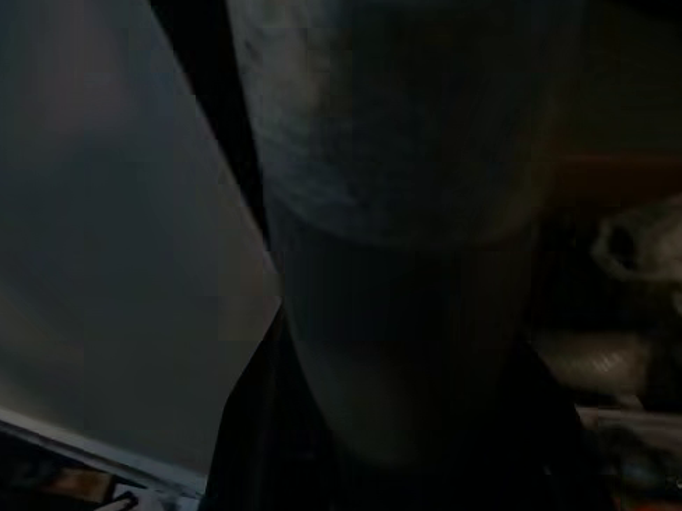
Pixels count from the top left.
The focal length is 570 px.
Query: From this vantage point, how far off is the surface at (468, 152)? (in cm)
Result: 5.5 centimeters
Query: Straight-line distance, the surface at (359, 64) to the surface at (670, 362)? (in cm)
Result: 66.2 centimeters
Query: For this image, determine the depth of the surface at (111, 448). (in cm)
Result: 72.8 centimeters
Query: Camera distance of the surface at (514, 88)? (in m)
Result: 0.052 meters
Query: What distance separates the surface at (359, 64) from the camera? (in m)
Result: 0.050 meters
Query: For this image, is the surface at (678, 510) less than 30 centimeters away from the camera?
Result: no
